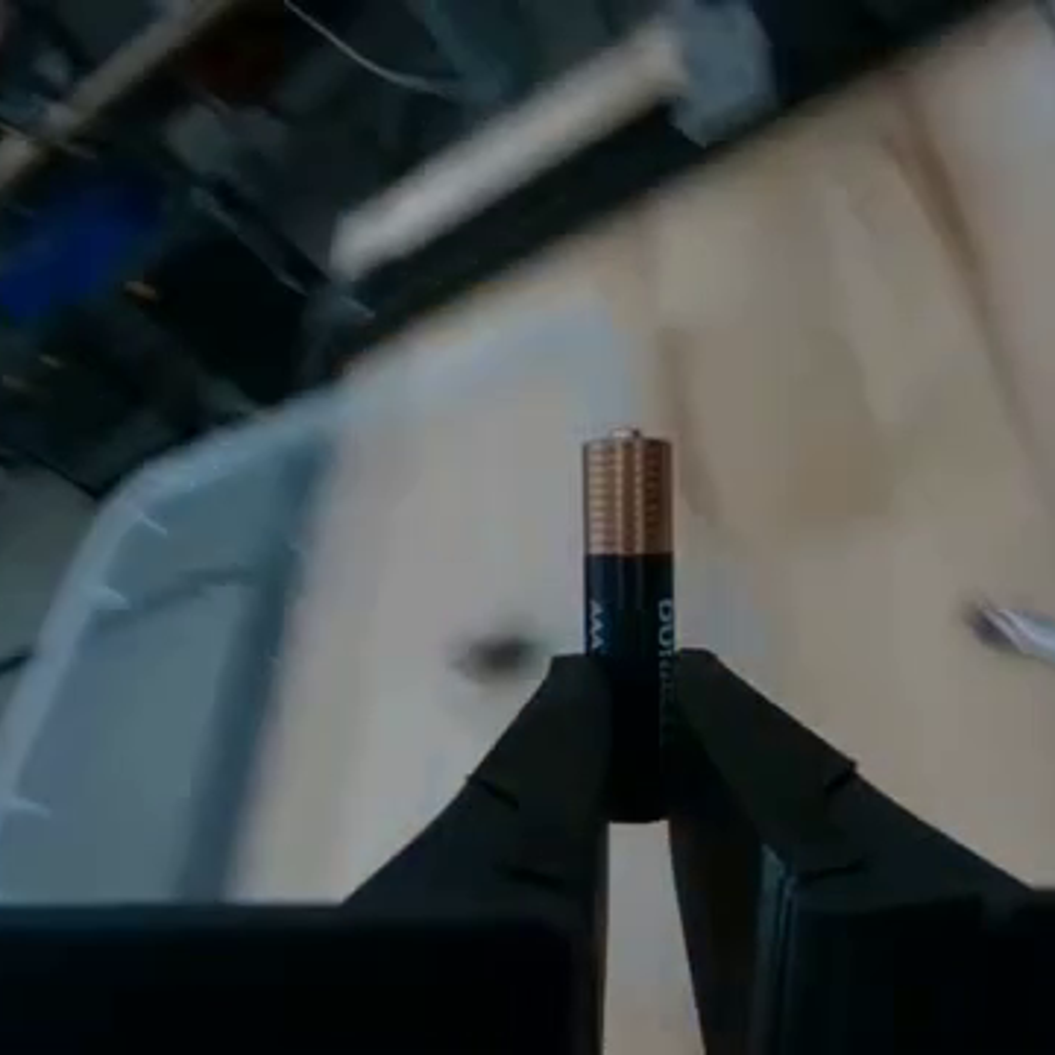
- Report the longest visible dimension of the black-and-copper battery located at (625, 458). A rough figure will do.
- 4 cm
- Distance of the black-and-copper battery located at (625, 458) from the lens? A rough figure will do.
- 11 cm
